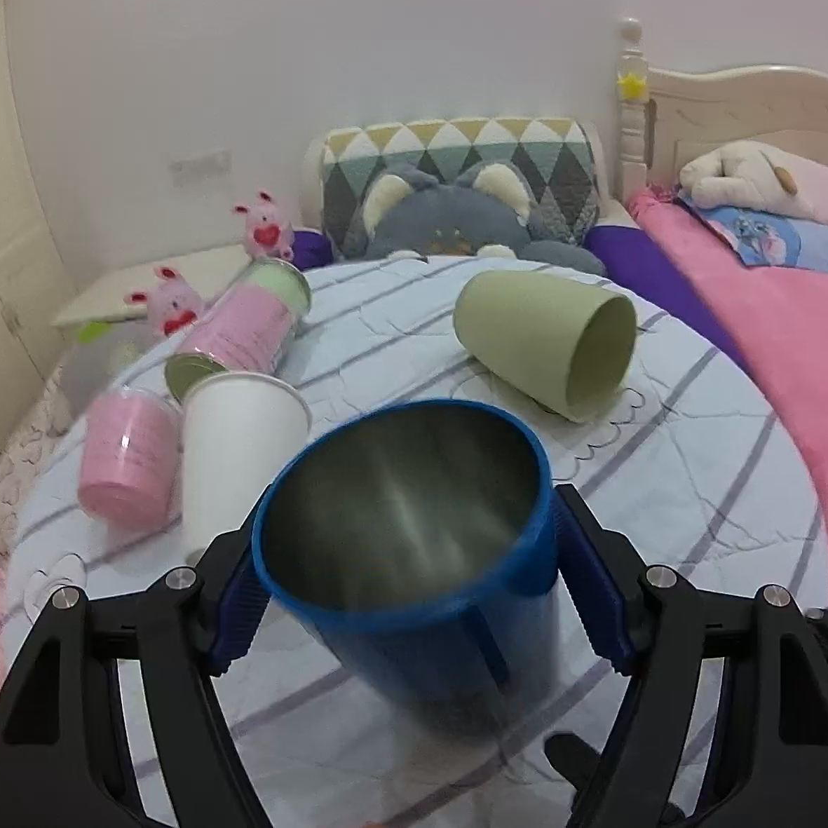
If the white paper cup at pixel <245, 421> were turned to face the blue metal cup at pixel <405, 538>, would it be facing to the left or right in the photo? right
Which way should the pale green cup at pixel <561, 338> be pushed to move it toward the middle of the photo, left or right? left
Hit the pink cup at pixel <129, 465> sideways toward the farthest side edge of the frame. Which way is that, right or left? right
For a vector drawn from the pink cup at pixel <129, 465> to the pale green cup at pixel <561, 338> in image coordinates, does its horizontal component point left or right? right
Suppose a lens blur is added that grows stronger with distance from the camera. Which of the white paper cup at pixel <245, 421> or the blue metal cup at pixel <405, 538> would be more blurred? the white paper cup
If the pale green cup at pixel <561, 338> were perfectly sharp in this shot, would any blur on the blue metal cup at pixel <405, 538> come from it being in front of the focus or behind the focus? in front of the focus
